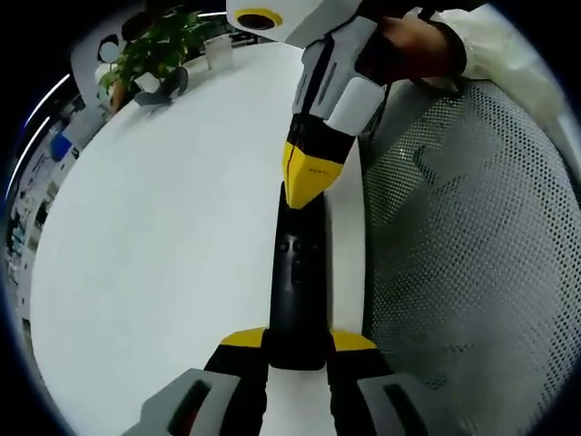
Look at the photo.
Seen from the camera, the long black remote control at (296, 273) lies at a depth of 5.1 in.
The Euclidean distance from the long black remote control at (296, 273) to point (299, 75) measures 17.5 in.
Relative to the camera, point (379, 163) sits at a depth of 7.2 in.
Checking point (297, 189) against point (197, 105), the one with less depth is point (297, 189).
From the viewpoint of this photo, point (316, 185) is 4.9 in away.
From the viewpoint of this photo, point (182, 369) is 4.2 in away.
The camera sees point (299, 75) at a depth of 13.3 in.
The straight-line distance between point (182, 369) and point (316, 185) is 7.1 in.
